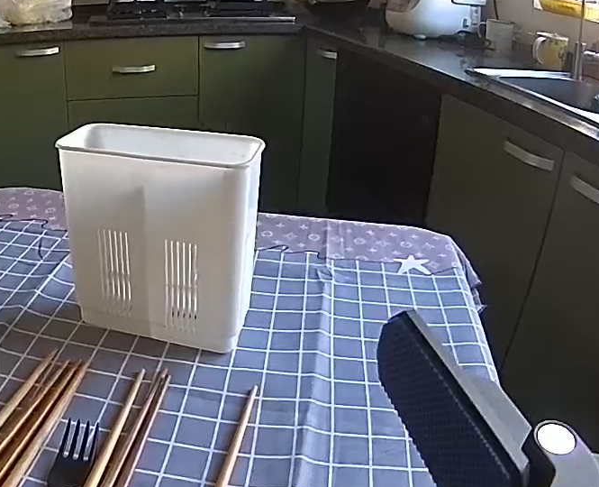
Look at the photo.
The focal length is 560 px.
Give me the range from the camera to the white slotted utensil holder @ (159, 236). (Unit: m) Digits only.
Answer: 0.37
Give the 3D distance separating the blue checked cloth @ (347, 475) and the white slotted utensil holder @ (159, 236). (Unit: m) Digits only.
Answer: 0.20
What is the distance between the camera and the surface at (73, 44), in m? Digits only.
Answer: 1.63
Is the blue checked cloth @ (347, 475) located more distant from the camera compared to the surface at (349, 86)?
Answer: nope
